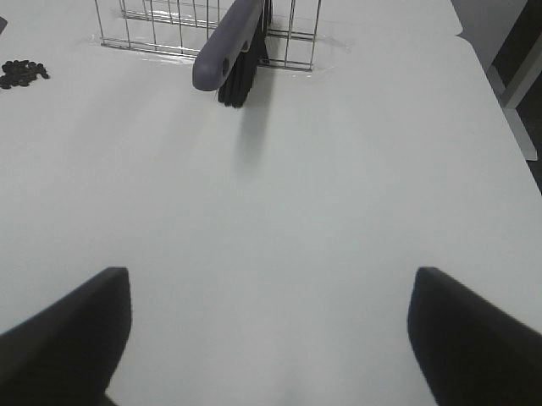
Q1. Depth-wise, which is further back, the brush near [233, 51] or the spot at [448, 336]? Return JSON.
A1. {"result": "brush near [233, 51]"}

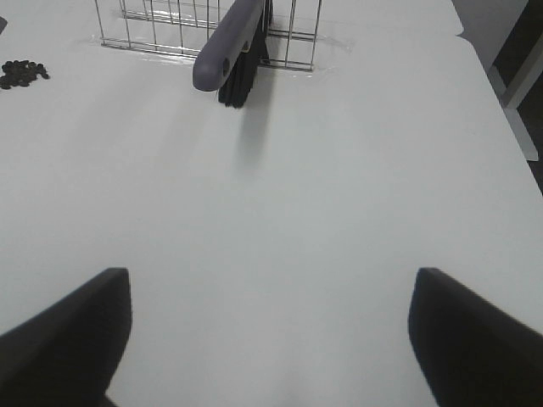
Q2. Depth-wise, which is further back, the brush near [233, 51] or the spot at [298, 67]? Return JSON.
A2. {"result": "spot at [298, 67]"}

